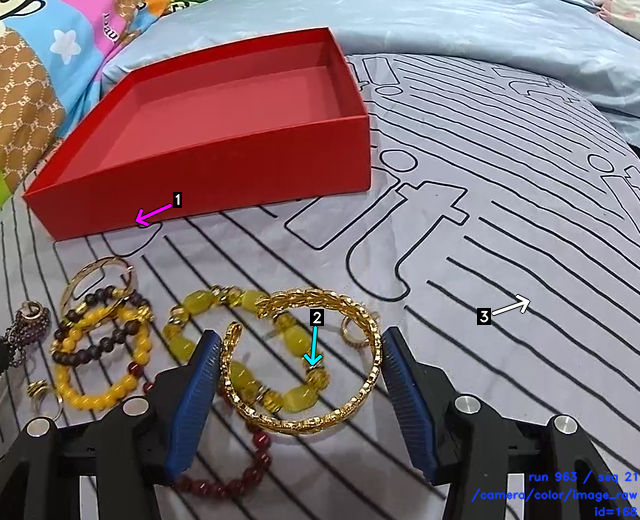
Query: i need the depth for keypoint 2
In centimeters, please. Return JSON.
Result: {"result_cm": 14.1}
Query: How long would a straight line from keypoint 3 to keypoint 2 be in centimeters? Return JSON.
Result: {"result_cm": 10.7}
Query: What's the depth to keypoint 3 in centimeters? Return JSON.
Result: {"result_cm": 14.9}
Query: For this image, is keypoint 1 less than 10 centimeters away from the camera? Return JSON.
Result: {"result": false}
